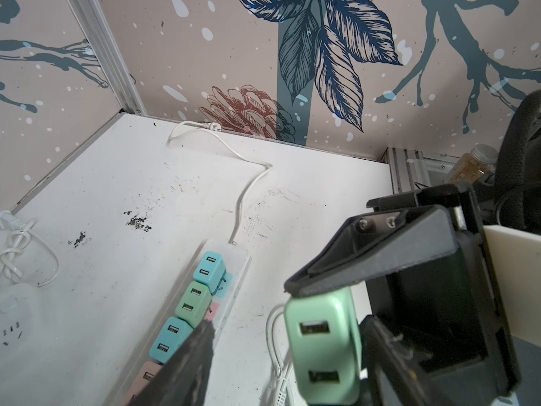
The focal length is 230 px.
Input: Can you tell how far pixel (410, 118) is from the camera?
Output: 0.506 m
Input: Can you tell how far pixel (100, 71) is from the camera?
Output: 0.595 m
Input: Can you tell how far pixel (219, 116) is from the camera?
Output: 0.643 m
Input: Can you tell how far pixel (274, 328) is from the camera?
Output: 0.340 m
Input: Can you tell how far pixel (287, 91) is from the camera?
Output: 0.531 m
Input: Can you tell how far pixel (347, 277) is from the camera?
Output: 0.096 m
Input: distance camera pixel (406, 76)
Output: 0.439 m
